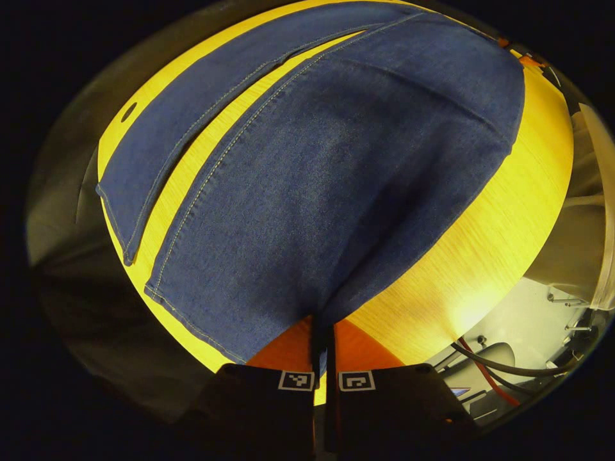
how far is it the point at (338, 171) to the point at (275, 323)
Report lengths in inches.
approx. 5.6 inches
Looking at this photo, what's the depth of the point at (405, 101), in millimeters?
approx. 117 millimeters
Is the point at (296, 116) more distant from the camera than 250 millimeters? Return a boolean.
false
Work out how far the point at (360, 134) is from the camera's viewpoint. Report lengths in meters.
approx. 0.129 meters
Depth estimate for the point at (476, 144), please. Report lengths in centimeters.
approx. 10.5 centimeters
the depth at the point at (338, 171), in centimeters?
approx. 13.5 centimeters
